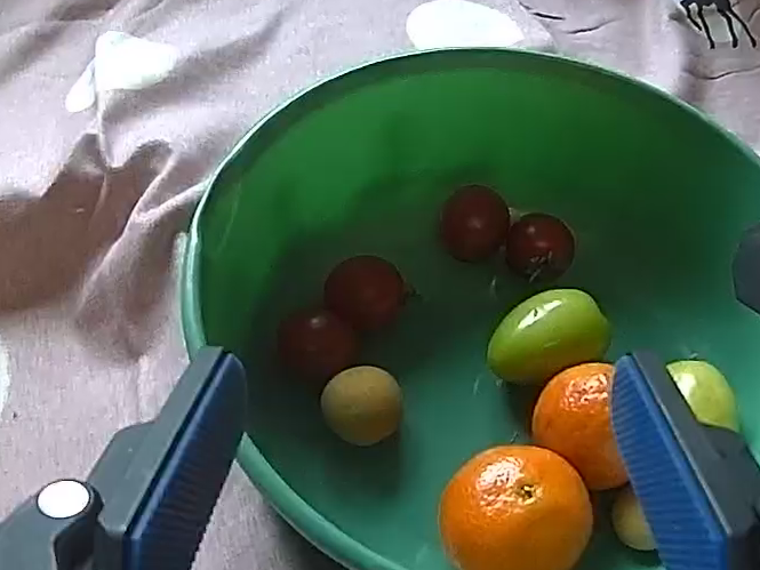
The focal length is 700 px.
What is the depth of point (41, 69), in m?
0.34
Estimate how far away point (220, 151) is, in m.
0.29
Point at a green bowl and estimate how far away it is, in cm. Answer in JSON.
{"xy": [354, 166], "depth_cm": 26.6}
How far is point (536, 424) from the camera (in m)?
0.21
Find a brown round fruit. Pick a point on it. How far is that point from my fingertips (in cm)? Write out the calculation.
Where the fingertips would meet: at (436, 366), depth ≈ 13.1 cm
Brown round fruit: at (476, 217), depth ≈ 27.8 cm
Forward = object depth − fingertip depth = 27.8 − 13.1 = 14.7 cm
Right of the fingertips ≈ 1.6 cm
Down from the fingertips ≈ -2.2 cm
Straight-line distance = √(forward² + right² + down²) = √(14.7² + 1.6² + (-2.2)²) = 14.9 cm
